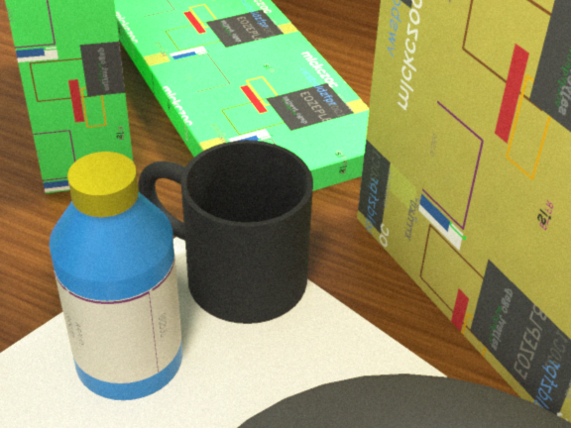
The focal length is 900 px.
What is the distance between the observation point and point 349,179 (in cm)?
60.1

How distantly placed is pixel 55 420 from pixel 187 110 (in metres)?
0.245

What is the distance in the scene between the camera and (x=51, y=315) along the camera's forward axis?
0.509m

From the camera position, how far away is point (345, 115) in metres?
0.621

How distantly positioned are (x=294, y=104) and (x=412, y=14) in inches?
7.55

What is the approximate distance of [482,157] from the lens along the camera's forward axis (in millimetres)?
435

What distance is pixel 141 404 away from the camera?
0.466 meters

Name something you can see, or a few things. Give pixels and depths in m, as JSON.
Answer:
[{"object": "mug", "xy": [242, 253], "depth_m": 0.469}, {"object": "bottle", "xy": [117, 280], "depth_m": 0.407}, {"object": "box", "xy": [242, 74], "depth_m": 0.654}]

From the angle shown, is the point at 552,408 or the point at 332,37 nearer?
the point at 552,408

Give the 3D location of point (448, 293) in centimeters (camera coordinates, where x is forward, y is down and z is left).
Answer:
(50.5, 4.5, -9.1)

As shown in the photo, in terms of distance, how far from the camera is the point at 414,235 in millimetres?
516

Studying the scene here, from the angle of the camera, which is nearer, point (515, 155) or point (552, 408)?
point (515, 155)

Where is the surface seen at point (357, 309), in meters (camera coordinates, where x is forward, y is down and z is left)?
(0.518, 0.055, -0.041)

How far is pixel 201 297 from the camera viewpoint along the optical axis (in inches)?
20.00

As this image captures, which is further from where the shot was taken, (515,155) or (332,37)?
(332,37)

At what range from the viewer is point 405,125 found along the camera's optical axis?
48.6 centimetres

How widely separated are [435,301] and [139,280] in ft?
0.620

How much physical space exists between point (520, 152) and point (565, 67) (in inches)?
2.09
